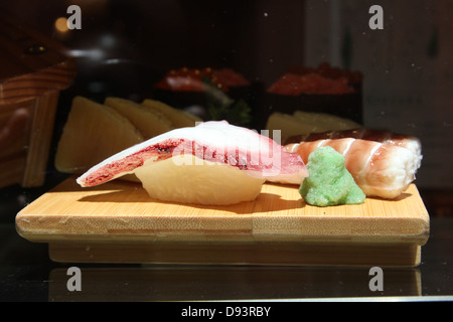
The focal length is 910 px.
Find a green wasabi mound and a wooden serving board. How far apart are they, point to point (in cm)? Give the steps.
Green wasabi mound: at (329, 180), depth ≈ 36.8 cm
Wooden serving board: at (221, 228), depth ≈ 35.8 cm
Difference across the image ≈ 4.7 cm
Depth difference = 36.8 - 35.8 = 1.0 cm
Straight-line distance = sqrt(difference across the image^2 + depth difference^2) = sqrt(4.7^2 + 1.0^2) = 4.8 cm
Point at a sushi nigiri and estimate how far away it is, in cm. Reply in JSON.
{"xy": [201, 165], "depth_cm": 37.2}
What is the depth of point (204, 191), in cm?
37.3
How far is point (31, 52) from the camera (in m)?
0.397
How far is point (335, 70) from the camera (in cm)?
41.1
